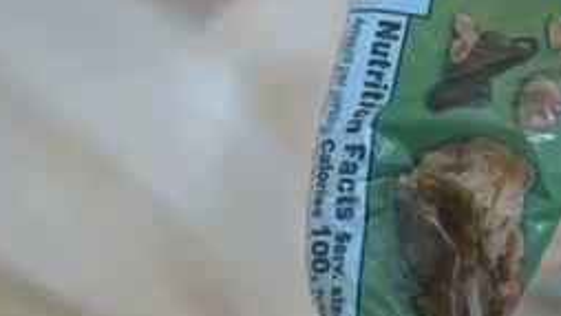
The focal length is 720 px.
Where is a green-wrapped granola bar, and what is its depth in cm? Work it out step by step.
Position in the image: (451, 171)
Opposite edges: (317, 156), (559, 217)
Size in the image = sqrt((559 - 317)^2 + (217 - 156)^2) = 250 px
Physical size ≈ 3.5 cm
Depth = focal length * physical size / size in the image = 720 * 3.5 / 250 = 10.1 cm
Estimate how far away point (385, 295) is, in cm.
9.7
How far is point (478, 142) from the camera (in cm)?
9.8
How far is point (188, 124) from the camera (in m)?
0.229
